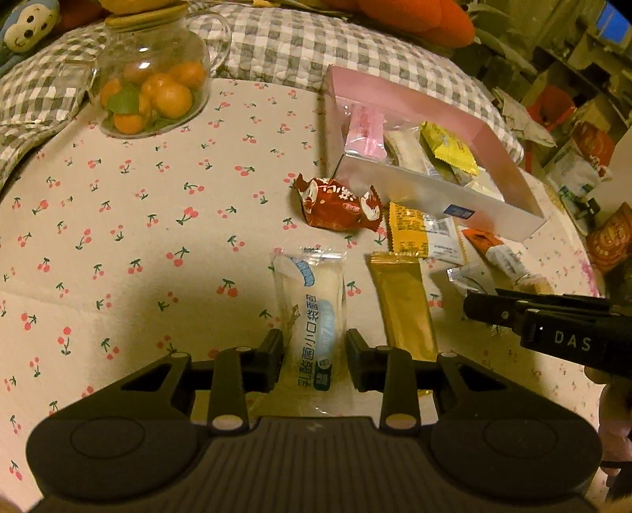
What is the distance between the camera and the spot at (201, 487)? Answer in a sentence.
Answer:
The spot at (201, 487) sits about 3.8 cm away.
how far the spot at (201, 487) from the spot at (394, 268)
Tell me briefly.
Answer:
About 19.1 cm apart.
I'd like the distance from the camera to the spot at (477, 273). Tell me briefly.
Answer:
About 23.4 cm.
